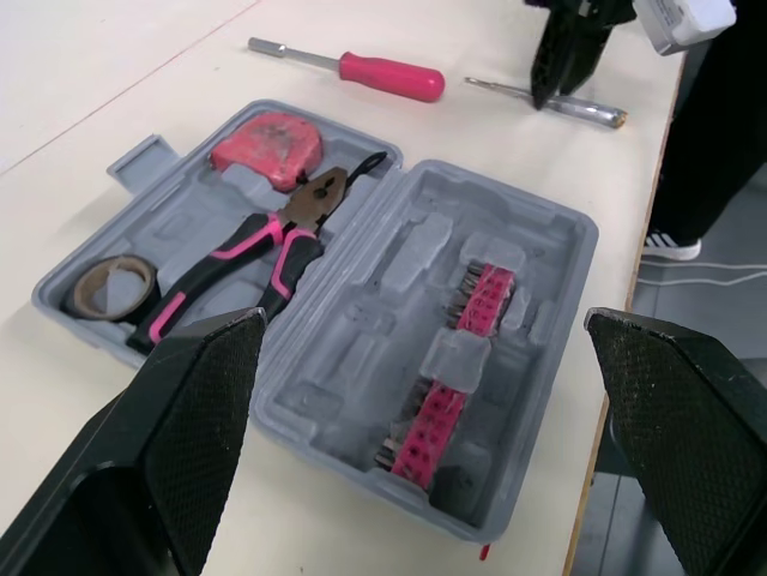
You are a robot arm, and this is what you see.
To grasp the tape roll at x=80, y=305, what opening width is needed? Use cm. 4.4
distance from camera to the tape roll at x=80, y=305? Use cm. 23.9
